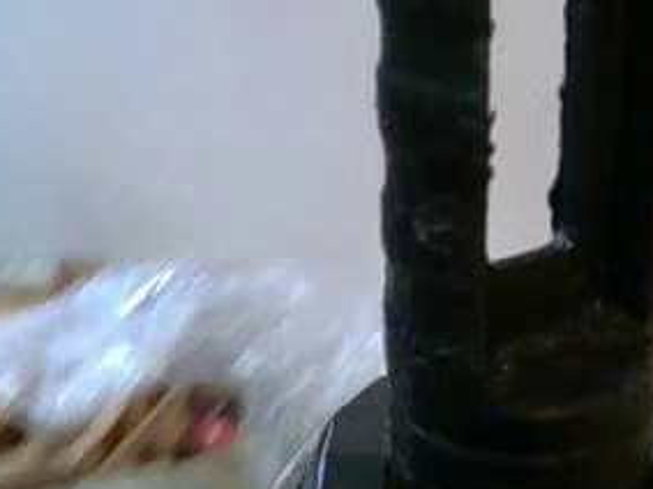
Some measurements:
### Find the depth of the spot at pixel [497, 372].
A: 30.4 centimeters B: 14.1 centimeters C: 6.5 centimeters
C: 6.5 centimeters

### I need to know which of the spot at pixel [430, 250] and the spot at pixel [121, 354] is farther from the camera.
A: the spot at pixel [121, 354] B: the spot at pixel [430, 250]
A: the spot at pixel [121, 354]

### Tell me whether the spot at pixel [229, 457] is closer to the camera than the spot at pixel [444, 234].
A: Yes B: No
B: No

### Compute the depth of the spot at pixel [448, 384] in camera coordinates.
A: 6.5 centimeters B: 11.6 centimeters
A: 6.5 centimeters

